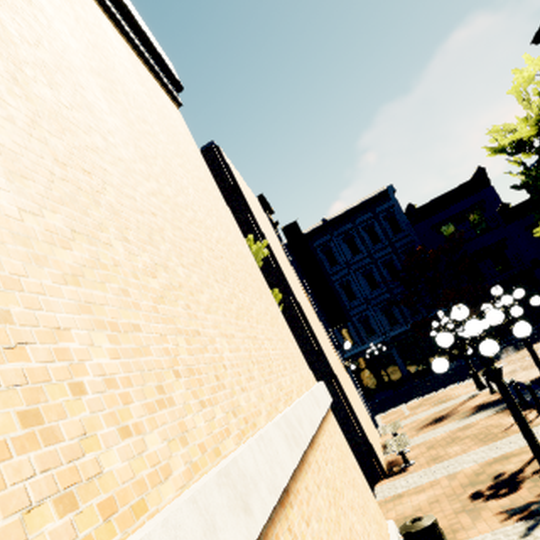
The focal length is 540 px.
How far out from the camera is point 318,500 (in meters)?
4.91

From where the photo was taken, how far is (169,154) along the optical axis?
696 centimetres

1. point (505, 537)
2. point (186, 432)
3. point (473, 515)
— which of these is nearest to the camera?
point (186, 432)

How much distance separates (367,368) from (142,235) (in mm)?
41191

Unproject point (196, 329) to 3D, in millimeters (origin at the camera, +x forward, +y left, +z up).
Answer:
(3920, 548, -454)

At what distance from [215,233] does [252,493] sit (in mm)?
4730

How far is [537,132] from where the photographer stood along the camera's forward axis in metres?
29.2

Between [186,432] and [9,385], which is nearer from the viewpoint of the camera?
[9,385]

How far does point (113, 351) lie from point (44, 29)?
3030 millimetres

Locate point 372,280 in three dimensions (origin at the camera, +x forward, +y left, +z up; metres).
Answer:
(42.97, -7.31, -1.18)

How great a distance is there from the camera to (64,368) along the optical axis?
1.88 metres

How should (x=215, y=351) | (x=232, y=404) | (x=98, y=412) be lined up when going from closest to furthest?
(x=98, y=412) < (x=232, y=404) < (x=215, y=351)

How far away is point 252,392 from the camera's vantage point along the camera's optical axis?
460 cm

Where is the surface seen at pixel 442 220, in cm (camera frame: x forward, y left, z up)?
(4216, -1179, 308)

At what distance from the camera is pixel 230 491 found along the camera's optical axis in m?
2.55

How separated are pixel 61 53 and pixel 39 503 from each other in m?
3.90

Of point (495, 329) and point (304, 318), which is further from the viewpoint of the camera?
point (495, 329)

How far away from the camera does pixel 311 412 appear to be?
257 inches

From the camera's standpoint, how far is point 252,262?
971cm

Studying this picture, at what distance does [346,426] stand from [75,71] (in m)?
14.1

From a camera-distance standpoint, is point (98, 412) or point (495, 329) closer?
point (98, 412)

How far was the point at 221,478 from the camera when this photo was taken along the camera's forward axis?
2.54 m

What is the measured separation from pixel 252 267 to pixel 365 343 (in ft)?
112
